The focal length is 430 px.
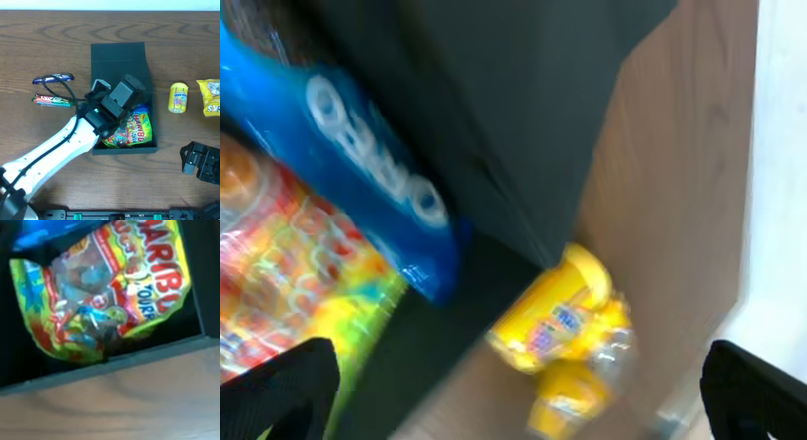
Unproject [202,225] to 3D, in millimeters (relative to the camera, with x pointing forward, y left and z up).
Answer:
(330, -71, 81)

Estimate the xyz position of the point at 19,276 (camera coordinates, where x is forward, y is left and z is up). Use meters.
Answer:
(0.413, 0.075, 0.046)

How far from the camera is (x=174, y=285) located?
1.149ft

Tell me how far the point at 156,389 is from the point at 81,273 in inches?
4.71

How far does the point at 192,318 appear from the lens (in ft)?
1.170

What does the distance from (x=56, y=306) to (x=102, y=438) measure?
12.8cm

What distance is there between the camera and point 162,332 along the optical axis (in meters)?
0.369

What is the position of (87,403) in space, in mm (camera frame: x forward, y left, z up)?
(422, 19, -70)

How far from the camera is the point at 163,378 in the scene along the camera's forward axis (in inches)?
14.98

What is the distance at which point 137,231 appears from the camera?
0.376m

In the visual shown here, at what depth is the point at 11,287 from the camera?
42.0cm

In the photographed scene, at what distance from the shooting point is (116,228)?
1.262 feet

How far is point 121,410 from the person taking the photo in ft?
1.319

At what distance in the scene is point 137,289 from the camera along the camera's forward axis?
0.366 meters
